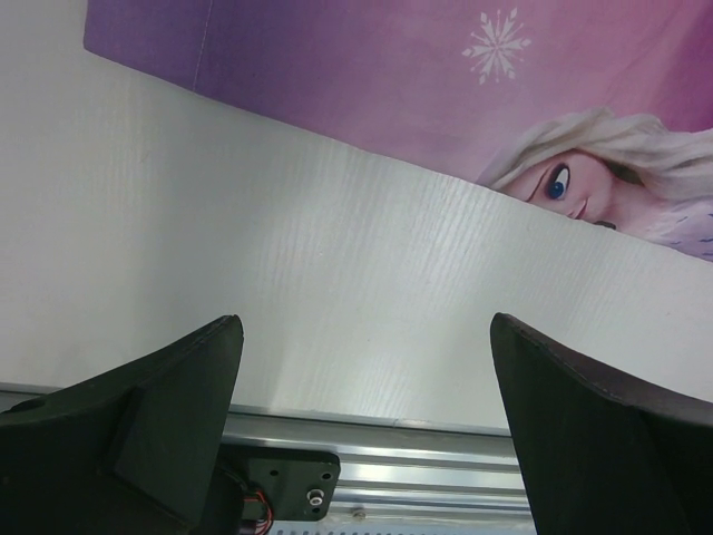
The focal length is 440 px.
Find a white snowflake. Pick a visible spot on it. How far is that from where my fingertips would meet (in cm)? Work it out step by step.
Where the fingertips would meet: pixel (365, 324), depth ≈ 14.9 cm
White snowflake: pixel (494, 50), depth ≈ 21.7 cm
Ahead = object depth - fingertip depth = 21.7 - 14.9 = 6.8 cm
Right of the fingertips ≈ 6.6 cm
Down from the fingertips ≈ -12.9 cm
Straight-line distance = √(ahead² + right² + down²) = √(6.8² + 6.6² + (-12.9)²) = 16.0 cm
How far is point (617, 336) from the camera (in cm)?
31.8
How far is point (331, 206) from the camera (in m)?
0.244
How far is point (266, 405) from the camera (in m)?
0.304
